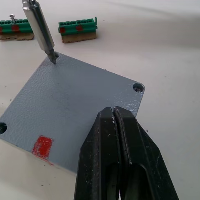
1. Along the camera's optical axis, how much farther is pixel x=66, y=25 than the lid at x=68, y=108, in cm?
Depth-wise, pixel x=66, y=25 exceeds the lid at x=68, y=108 by 9.1 cm.
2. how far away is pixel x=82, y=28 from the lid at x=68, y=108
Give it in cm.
In the real scene, the lid at x=68, y=108 and pixel x=82, y=28 are separated by 13.5 cm, point to point.
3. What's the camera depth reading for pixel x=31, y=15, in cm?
From the viewpoint of this photo, pixel x=31, y=15 is 8.4 cm away.
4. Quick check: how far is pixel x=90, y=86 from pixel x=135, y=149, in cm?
Pixel x=90, y=86 and pixel x=135, y=149 are 6.2 cm apart.
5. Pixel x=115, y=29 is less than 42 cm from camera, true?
Yes.
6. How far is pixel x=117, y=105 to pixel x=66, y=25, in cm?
Going straight from pixel x=117, y=105 to pixel x=66, y=25 covers 13.9 cm.
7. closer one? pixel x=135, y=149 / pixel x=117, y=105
Comparing pixel x=135, y=149 and pixel x=117, y=105, the smaller distance from the camera belongs to pixel x=135, y=149.
